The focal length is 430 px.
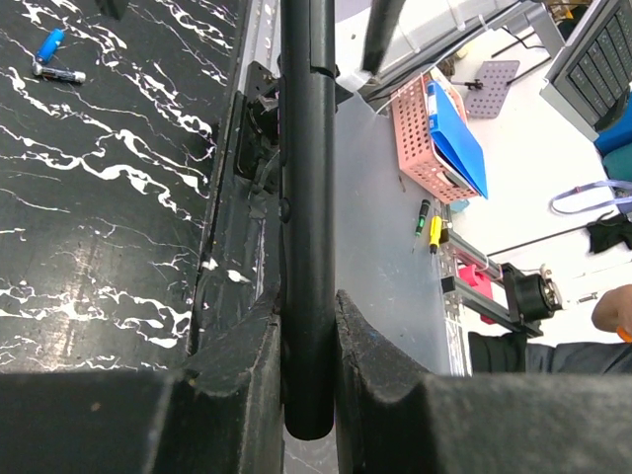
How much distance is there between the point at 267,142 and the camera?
0.57m

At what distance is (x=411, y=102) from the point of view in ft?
2.87

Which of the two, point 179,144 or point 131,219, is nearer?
point 131,219

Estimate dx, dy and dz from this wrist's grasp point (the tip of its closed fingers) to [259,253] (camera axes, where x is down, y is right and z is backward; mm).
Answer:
(0, -65, -361)

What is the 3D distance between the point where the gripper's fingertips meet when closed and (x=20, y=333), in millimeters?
276

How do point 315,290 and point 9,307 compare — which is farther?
point 9,307

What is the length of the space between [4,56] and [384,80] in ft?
1.97

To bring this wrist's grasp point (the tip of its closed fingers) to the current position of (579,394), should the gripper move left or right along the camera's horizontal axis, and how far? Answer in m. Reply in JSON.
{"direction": "right", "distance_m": 0.023}

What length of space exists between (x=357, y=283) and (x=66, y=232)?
393mm

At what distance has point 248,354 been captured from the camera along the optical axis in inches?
3.33

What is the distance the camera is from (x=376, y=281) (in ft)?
2.19

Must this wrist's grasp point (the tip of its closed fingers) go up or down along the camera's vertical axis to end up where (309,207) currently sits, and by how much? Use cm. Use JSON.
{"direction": "up", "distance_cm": 2.6}

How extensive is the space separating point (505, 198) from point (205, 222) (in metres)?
2.32

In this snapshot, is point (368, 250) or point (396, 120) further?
point (396, 120)

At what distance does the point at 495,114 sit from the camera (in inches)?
105.96

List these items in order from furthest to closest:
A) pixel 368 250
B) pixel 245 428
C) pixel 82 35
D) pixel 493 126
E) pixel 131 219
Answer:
pixel 493 126 > pixel 368 250 > pixel 82 35 > pixel 131 219 > pixel 245 428

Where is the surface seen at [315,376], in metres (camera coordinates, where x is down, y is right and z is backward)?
(0.034, 0.000, -0.104)

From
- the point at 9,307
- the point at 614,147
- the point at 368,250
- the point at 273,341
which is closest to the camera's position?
the point at 273,341

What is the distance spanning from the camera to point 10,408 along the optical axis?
0.03 m

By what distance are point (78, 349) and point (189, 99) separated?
1.015 feet

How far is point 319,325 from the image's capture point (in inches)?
4.13

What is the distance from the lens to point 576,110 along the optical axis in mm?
785

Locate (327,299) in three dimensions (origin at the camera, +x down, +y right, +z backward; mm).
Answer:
(16, 3, -107)

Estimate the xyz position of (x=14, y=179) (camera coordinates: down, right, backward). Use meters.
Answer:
(-0.047, -0.245, -0.343)

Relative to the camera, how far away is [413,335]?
0.70 meters

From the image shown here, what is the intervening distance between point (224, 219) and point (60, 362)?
0.729 ft

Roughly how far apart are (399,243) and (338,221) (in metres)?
0.17
